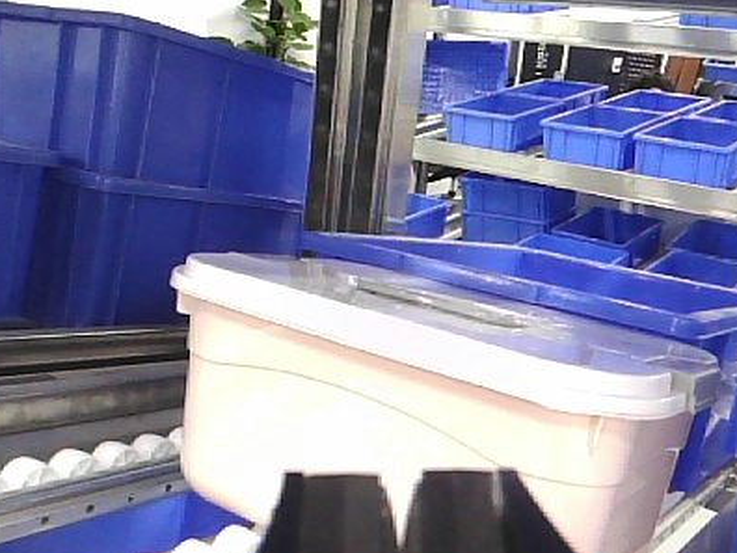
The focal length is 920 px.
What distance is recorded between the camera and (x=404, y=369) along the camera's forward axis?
472 mm

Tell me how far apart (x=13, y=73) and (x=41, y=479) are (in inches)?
19.60

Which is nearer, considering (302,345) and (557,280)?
(302,345)

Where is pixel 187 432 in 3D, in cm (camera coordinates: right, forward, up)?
(-11.3, 58.0, -9.8)

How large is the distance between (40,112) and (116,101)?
0.10m

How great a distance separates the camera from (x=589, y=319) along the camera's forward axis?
2.001 feet

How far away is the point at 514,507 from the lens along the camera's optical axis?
0.338 feet

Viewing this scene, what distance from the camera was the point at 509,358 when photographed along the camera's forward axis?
1.407 ft

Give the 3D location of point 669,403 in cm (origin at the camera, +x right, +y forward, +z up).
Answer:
(14.3, 43.7, -6.0)

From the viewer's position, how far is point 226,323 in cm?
53.7

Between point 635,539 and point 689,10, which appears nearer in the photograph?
point 635,539

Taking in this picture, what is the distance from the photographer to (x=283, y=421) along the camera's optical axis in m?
0.52

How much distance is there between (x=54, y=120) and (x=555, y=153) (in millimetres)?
1925

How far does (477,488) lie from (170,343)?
76.9 centimetres

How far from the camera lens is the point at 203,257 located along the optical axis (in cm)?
56.2

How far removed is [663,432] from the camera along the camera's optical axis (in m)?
0.47

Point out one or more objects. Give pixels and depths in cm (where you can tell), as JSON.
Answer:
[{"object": "green leafy plant", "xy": [278, 32]}, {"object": "white bin", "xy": [449, 406], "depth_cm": 46.0}]
